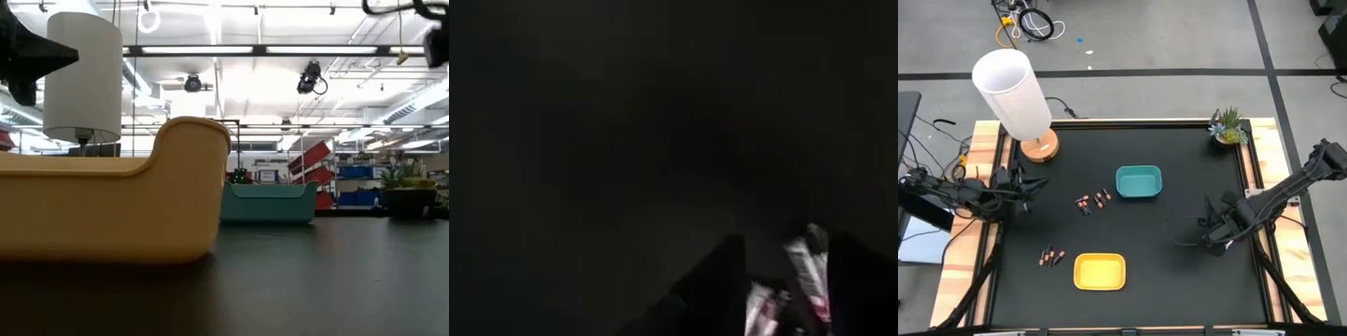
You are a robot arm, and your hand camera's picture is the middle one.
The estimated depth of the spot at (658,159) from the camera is one hundred eighty-nine millimetres.
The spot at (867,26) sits one hundred eighty millimetres from the camera.
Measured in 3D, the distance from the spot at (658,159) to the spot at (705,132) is twenty-three millimetres.
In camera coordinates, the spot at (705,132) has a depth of one hundred eighty-seven millimetres.
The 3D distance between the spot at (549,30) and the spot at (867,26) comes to one hundred thirty-one millimetres.
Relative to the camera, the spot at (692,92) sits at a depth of one hundred eighty-five millimetres.
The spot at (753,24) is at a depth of one hundred eighty-one millimetres.
